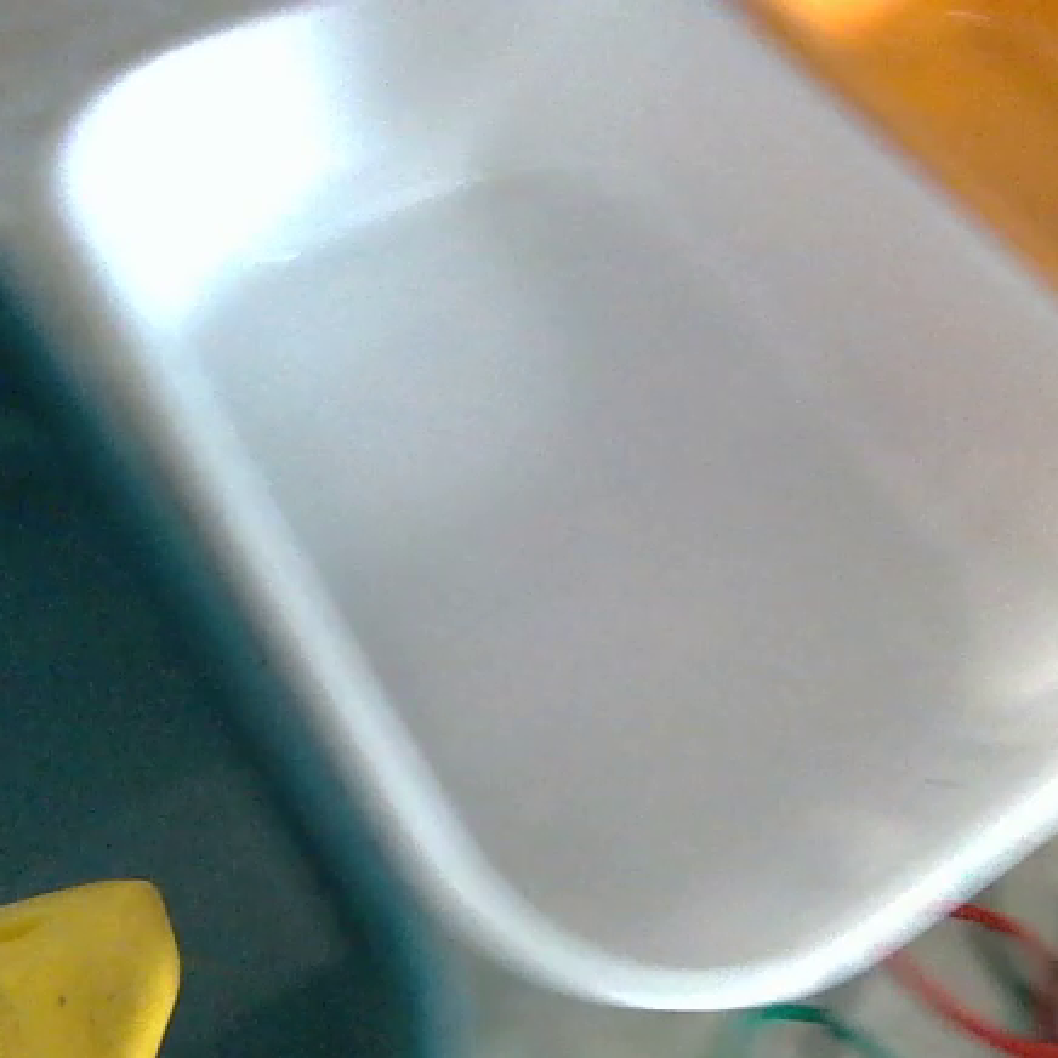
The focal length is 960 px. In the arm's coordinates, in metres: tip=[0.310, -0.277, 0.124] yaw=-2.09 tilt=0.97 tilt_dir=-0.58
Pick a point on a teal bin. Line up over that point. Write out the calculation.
Teal bin: pixel (81, 717)
Going straight down, the gripper lands at: (593, 1033)
Gap right in the picture ≈ -0.113 m
Gap up in the picture ≈ 0.060 m
Picture right, in the arm's axes = (cos(yaw), sin(yaw)) = (cos(-2.09), sin(-2.09)) = (-0.496, -0.868)
Picture up, in the arm's axes = (-sin(yaw), cos(yaw)) = (0.868, -0.496)
Move = gap right · picture right + gap up · picture up = -0.113 · (-0.496, -0.868) + 0.060 · (0.868, -0.496) = (0.108, 0.068) m
New position = tip + move = (0.310, -0.277) + (0.108, 0.068) = (0.418, -0.209) m
Length of the move = √(0.108² + 0.068²) = 0.128 m
Already lined up (within 0.02 m)? 0.128 ≥ 0.02, so no
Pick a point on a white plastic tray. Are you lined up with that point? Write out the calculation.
White plastic tray: pixel (724, 564)
Going straight down, the gripper lands at: (593, 1033)
Gap right in the picture ≈ 0.030 m
Gap up in the picture ≈ 0.106 m
Picture right, in the arm's axes = (cos(yaw), sin(yaw)) = (cos(-2.09), sin(-2.09)) = (-0.496, -0.868)
Picture up, in the arm's axes = (-sin(yaw), cos(yaw)) = (0.868, -0.496)
Move = gap right · picture right + gap up · picture up = 0.030 · (-0.496, -0.868) + 0.106 · (0.868, -0.496) = (0.077, -0.079) m
New position = tip + move = (0.310, -0.277) + (0.077, -0.079) = (0.387, -0.356) m
Length of the move = √(0.077² + (-0.079)²) = 0.110 m
Lined up (within 0.02 m)? 0.110 ≥ 0.02, so no
